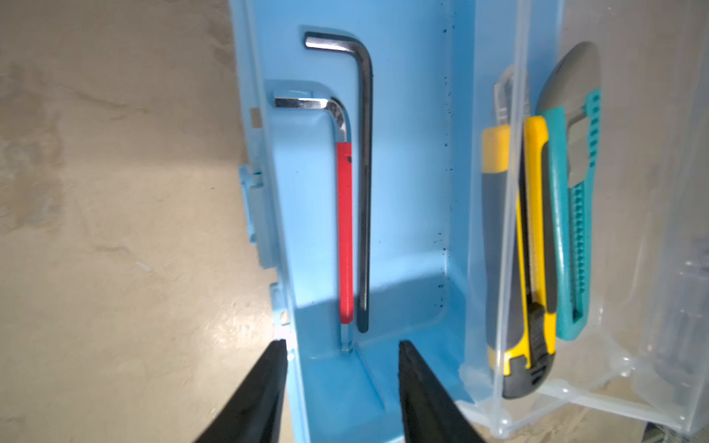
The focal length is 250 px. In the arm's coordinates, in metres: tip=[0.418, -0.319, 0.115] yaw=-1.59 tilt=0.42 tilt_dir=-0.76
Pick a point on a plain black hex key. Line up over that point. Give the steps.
Plain black hex key: at (326, 42)
Spot straight below the gripper: (301, 267)
Gap right in the picture ≈ 0.018 m
Gap up in the picture ≈ 0.142 m
Picture right, in the arm's axes = (cos(yaw), sin(yaw)) = (cos(-1.59), sin(-1.59)) = (-0.019, -1.000)
Picture up, in the arm's axes = (-sin(yaw), cos(yaw)) = (1.000, -0.019)
Move = gap right * picture right + gap up * picture up = 0.018 * (-0.019, -1.000) + 0.142 * (1.000, -0.019) = (0.142, -0.021) m
Goal = tip + move = (0.418, -0.319) + (0.142, -0.021) = (0.560, -0.340) m
Length of the move = sqrt(0.142^2 + (-0.021)^2) = 0.144 m
Lined up before moving (within 0.02 m)? 0.144 >= 0.02, so no
